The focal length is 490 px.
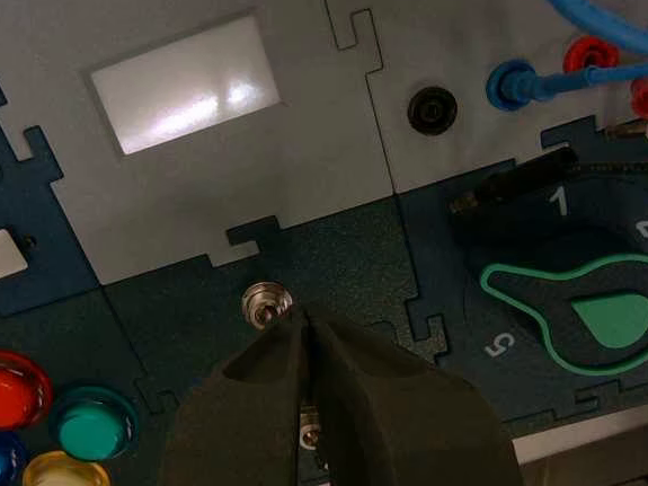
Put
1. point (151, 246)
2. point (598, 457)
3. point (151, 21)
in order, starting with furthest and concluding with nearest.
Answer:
point (598, 457), point (151, 246), point (151, 21)

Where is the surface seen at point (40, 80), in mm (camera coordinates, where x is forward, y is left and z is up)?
(128, 79, 46)

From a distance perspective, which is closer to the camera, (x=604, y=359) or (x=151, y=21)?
(x=151, y=21)

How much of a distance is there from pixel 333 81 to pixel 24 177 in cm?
9.6

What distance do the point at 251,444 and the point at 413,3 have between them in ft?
0.387

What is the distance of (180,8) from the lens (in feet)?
0.415

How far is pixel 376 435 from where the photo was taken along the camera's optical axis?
7.5 cm

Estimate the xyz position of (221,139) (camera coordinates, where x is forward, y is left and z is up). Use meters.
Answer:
(0.141, 0.030, 0.030)

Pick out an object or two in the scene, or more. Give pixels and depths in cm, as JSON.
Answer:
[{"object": "top switch", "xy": [265, 303], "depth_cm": 15.9}]

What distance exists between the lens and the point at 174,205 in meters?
0.146

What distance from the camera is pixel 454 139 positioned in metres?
0.148

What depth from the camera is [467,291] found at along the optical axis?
0.168m

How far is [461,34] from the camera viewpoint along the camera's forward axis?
13.8 centimetres

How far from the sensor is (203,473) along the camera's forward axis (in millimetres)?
68

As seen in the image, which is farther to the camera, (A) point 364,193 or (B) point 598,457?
(B) point 598,457

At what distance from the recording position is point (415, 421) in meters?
0.076

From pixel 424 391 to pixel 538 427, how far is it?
13.5 centimetres

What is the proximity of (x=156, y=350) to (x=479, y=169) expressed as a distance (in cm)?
12.0
